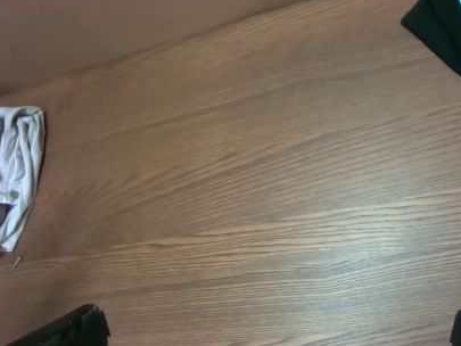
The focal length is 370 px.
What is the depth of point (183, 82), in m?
0.662
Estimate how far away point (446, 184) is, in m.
0.491
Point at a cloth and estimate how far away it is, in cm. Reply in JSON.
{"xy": [13, 192], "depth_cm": 66.4}
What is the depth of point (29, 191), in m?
0.673
